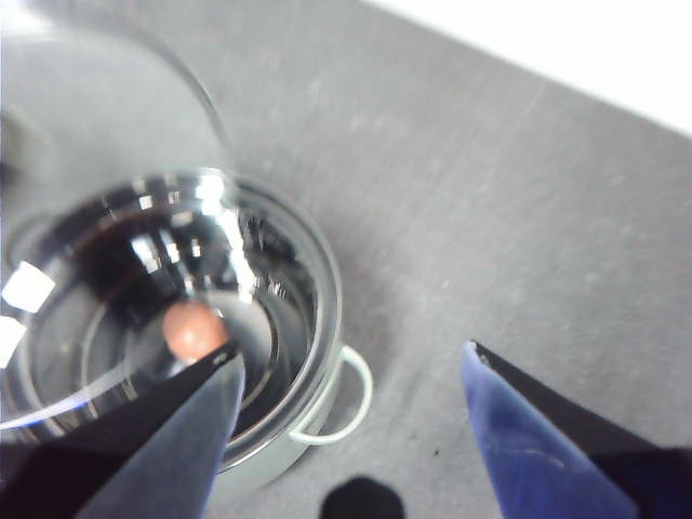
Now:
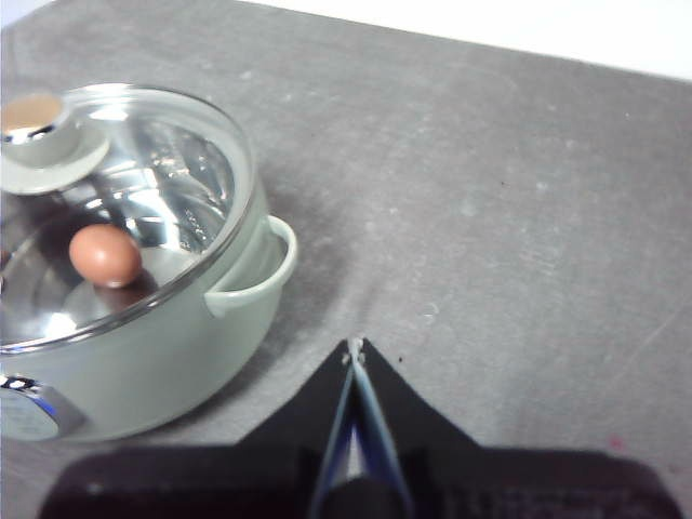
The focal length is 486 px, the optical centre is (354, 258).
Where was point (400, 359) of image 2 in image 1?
[436, 452]
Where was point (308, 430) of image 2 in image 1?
on the gripper
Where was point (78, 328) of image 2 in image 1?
hidden
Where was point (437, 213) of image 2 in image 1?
[487, 294]
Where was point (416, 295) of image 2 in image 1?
[458, 385]
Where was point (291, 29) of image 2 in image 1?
[362, 29]
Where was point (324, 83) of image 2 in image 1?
[392, 111]
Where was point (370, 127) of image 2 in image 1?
[433, 177]
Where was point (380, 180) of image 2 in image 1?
[436, 245]
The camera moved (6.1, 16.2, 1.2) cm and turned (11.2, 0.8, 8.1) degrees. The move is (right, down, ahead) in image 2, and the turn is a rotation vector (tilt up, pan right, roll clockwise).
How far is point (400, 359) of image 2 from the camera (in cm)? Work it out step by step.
Match in image 1: (436, 452)
Lens distortion: small
With the camera's turn undone = (436, 452) rotated by (-11.2, -0.8, -8.1) degrees = (473, 557)
Parallax in y = 557 - 359 = 198 px
Pixels from centre = 557 - 258 = 299 px
Depth = (focal length * move down - pixels from centre * move ahead) / parallax = (486 * 16.2 - 299 * 1.2) / 198 = (7873.2 - 358.8) / 198 = 7514.4 / 198 = 38.0 cm
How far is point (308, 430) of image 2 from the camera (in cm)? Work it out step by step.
Match in image 1: it moves with the camera, so can't triangulate
Depth by eye ~ 8.3 cm
